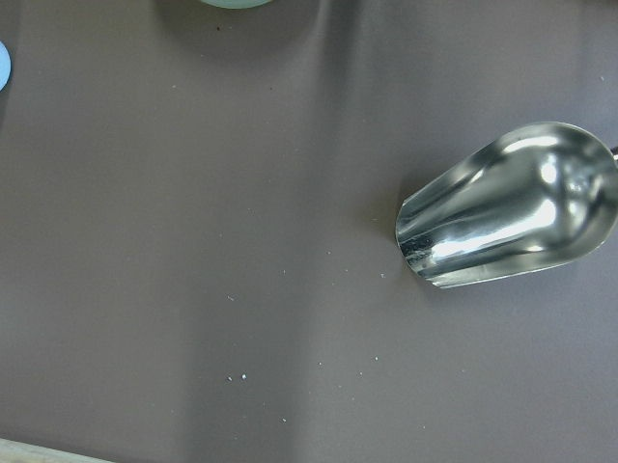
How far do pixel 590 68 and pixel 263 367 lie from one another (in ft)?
1.118

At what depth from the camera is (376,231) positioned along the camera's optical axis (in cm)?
34.4

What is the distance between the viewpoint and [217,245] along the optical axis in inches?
13.80

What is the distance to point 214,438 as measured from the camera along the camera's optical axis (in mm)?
343

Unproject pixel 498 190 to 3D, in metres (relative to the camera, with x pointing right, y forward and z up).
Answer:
(0.133, 0.315, 0.028)

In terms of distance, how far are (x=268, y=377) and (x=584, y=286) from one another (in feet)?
0.812

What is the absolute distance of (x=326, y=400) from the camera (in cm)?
34.0

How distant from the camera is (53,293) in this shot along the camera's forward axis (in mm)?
356

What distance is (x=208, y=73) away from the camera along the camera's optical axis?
35.8cm

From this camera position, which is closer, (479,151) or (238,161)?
(479,151)

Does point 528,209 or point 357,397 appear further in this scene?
point 357,397

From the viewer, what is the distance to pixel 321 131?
35.0 centimetres

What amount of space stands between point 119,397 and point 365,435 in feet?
0.633

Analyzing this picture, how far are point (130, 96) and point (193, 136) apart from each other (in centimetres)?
6.1

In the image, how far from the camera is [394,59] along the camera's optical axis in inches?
13.77

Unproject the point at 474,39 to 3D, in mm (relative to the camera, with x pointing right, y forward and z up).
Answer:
(128, 347, 149)

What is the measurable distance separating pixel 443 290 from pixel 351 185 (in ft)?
0.349

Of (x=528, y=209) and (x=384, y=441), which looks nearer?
(x=528, y=209)

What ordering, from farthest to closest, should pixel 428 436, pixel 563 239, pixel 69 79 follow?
pixel 69 79, pixel 428 436, pixel 563 239

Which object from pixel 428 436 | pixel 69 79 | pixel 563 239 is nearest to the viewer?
pixel 563 239

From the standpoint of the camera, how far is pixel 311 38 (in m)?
0.354

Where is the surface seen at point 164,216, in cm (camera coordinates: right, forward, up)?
(-11.5, 35.4, 1.1)

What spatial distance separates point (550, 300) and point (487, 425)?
0.345ft
